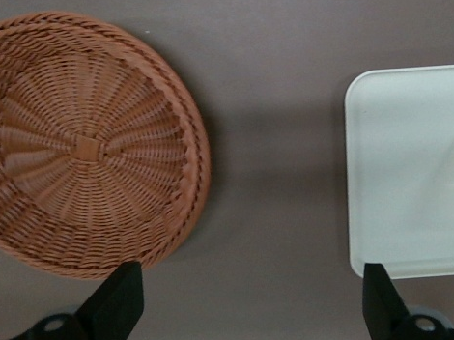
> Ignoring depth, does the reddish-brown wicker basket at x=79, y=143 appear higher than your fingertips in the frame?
Yes.
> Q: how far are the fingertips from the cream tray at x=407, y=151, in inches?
12.9 in away.
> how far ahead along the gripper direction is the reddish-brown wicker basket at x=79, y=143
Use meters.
About 0.275 m.
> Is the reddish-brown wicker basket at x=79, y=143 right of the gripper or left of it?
Left, I think.
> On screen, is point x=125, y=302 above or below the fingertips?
Point x=125, y=302 appears below the fingertips in the camera image.
